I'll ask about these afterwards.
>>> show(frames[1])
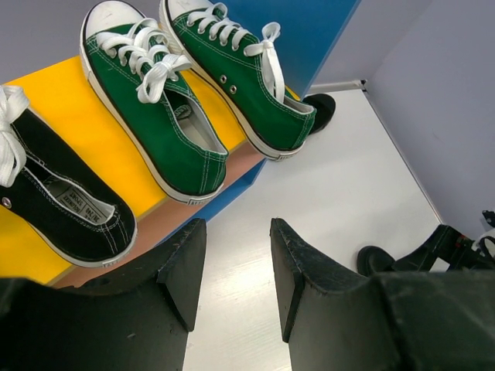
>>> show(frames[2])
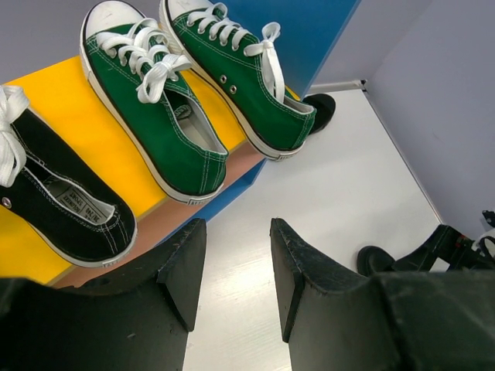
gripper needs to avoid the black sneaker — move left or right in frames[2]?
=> right
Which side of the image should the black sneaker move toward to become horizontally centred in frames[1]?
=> right
